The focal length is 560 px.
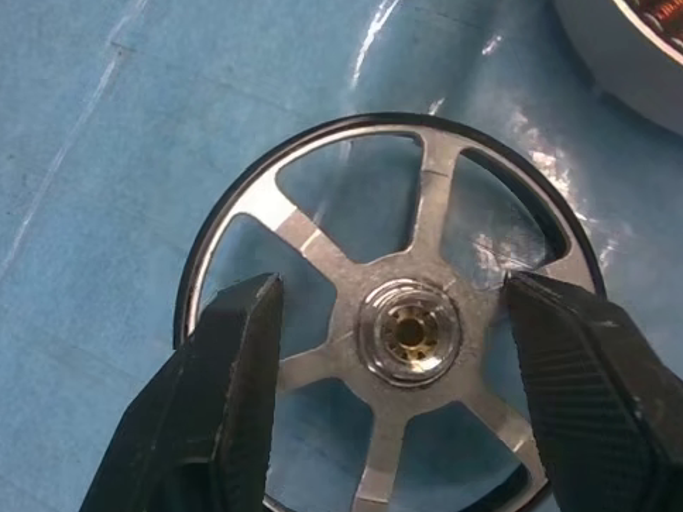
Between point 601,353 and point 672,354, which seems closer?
point 601,353

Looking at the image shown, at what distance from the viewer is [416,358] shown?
10.6 centimetres

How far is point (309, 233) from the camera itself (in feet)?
0.380

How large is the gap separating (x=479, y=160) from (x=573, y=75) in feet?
0.115

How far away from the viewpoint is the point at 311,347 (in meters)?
0.131

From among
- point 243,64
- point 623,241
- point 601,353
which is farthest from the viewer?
point 243,64

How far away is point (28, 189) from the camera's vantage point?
157 millimetres

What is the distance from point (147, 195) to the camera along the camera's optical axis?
15.0cm

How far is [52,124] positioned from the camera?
0.158 m

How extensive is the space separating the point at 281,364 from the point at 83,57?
0.112 m

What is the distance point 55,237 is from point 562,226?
0.433 feet

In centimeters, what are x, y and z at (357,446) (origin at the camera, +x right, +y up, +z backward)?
(0.4, -4.3, -12.7)

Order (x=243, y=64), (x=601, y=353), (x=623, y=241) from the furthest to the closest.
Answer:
(x=243, y=64) → (x=623, y=241) → (x=601, y=353)

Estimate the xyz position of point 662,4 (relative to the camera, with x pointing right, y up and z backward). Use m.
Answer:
(0.062, 0.048, -0.105)

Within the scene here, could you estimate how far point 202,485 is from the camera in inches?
2.43

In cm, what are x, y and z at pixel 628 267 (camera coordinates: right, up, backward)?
(6.5, -0.3, -12.7)

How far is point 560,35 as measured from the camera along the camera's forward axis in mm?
135

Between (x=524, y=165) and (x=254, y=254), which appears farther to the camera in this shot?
(x=254, y=254)

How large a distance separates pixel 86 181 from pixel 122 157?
12 millimetres

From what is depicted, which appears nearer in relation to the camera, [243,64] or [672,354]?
[672,354]

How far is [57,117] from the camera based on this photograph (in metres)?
0.158

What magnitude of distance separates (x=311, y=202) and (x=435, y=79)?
0.044 m

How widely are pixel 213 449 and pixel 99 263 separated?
105 millimetres
